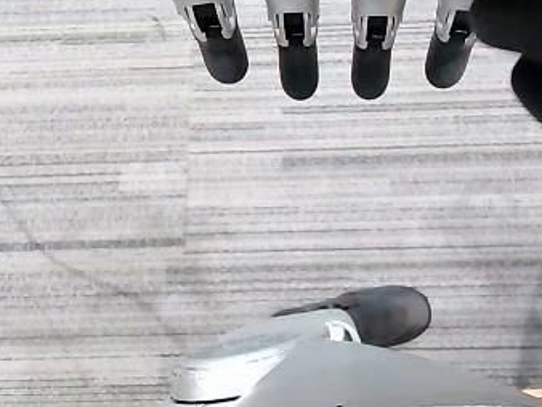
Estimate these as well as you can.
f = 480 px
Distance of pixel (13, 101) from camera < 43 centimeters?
no
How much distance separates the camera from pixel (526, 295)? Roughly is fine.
52 centimeters
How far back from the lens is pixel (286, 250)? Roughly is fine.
57 centimeters
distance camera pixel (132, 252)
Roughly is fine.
61 centimeters
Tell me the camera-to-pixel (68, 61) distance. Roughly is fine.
68 centimeters
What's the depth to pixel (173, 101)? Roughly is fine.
64 centimeters
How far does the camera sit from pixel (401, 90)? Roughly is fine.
59 centimeters
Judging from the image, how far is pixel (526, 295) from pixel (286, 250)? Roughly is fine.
28 centimeters
